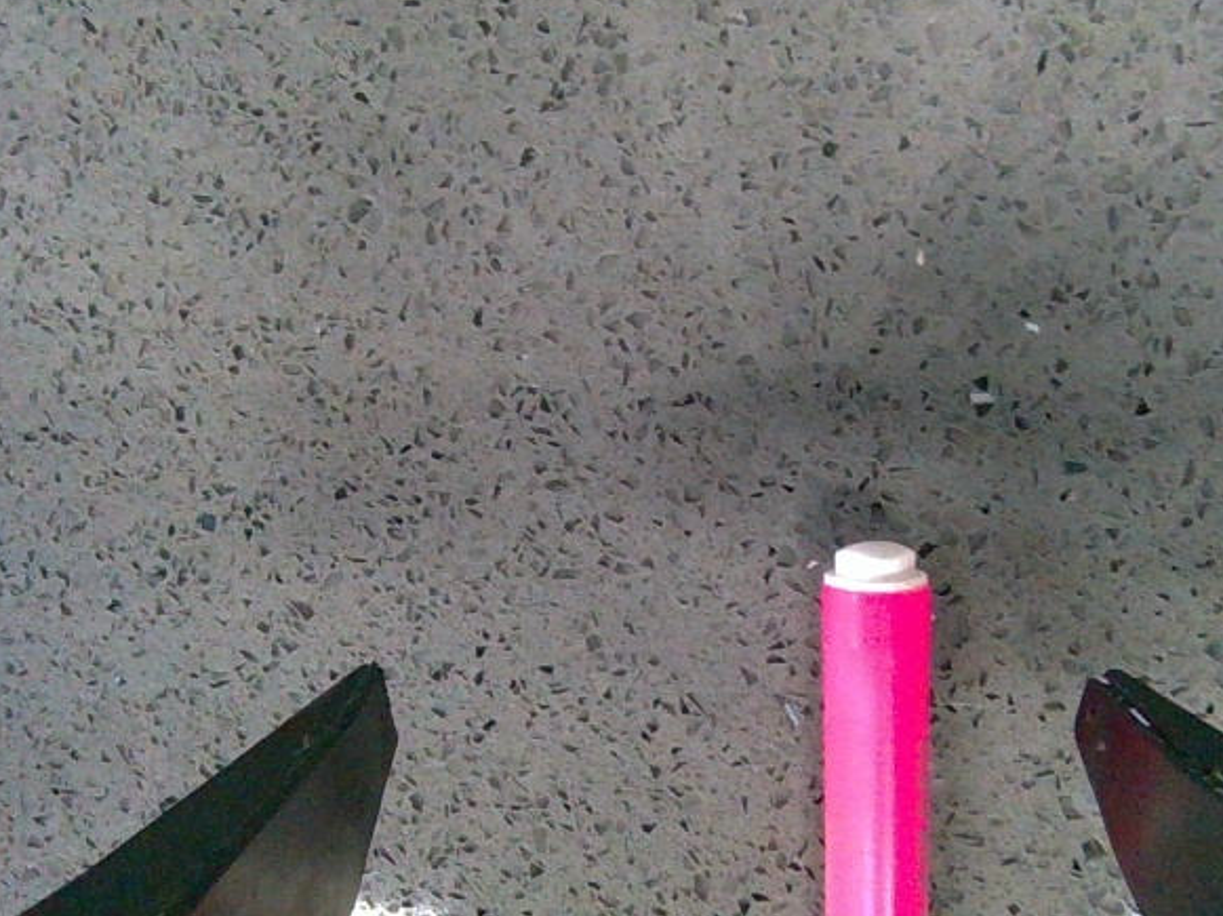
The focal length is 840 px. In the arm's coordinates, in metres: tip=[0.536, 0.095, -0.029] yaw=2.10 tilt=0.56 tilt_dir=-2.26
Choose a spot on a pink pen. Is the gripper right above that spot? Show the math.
Pink pen: at (876, 594)
Spot straight below the gripper: (743, 645)
Error right in the image: about 0.019 m
Error up in the image: about 0.009 m
Image right, in the arm's axes = (cos(yaw), sin(yaw)) = (cos(2.10), sin(2.10)) = (-0.505, 0.863)
Image up, in the arm's axes = (-sin(yaw), cos(yaw)) = (-0.863, -0.505)
Move = error right * image right + error up * image up = 0.019 * (-0.505, 0.863) + 0.009 * (-0.863, -0.505) = (-0.017, 0.012) m
Target = tip + move = (0.536, 0.095) + (-0.017, 0.012) = (0.519, 0.107) m
Length of the move = sqrt((-0.017)^2 + 0.012^2) = 0.021 m
Lined up (within 0.02 m)? 0.021 >= 0.02, so no
